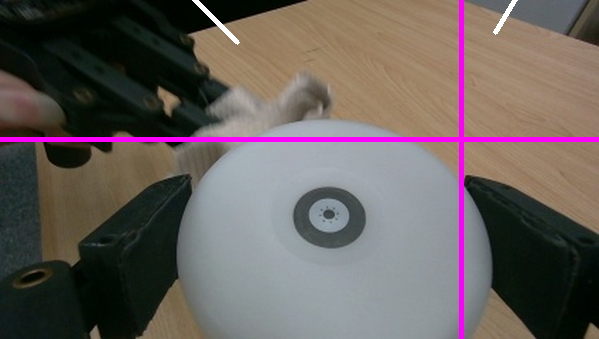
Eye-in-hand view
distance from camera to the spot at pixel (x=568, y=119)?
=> Roughly 11.2 inches.
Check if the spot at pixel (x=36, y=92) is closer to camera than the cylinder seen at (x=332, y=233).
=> No.
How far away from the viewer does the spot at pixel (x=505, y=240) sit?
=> Roughly 2.9 inches.
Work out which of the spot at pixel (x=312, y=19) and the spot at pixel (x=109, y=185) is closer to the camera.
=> The spot at pixel (x=109, y=185).
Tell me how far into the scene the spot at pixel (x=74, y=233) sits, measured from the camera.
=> Roughly 8.8 inches.
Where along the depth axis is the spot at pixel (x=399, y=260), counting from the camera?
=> Roughly 2.6 inches.
